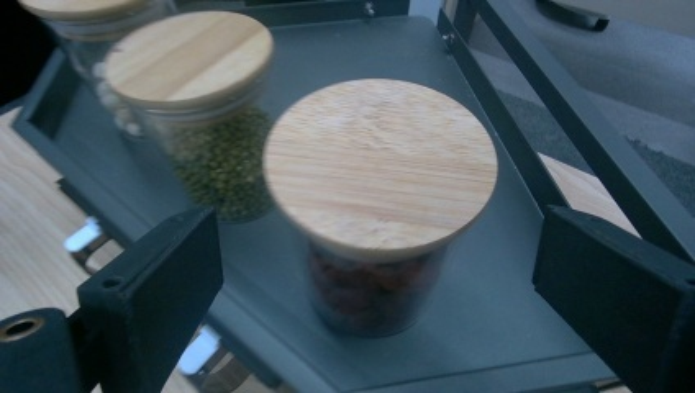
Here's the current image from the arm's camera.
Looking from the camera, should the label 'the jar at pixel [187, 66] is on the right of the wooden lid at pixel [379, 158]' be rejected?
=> yes
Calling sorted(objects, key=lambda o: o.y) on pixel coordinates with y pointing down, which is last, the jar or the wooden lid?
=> the wooden lid
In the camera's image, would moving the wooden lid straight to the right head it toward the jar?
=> no
